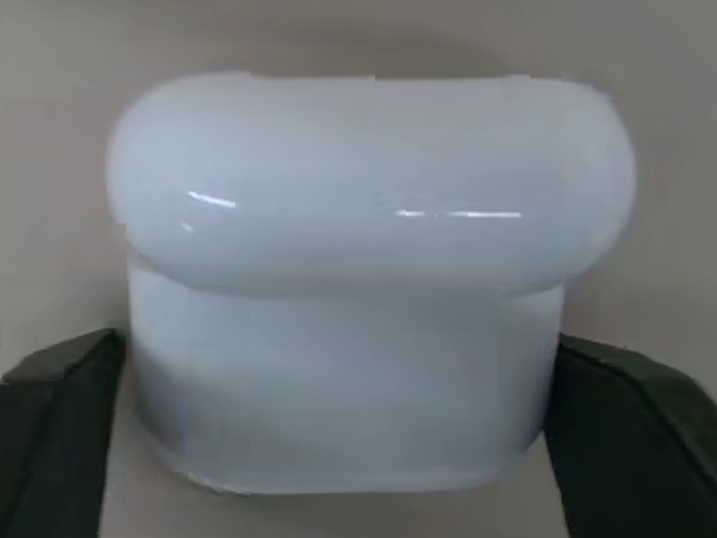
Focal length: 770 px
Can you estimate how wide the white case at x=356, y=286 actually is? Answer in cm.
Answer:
4.7
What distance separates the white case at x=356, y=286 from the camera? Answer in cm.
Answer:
7.6
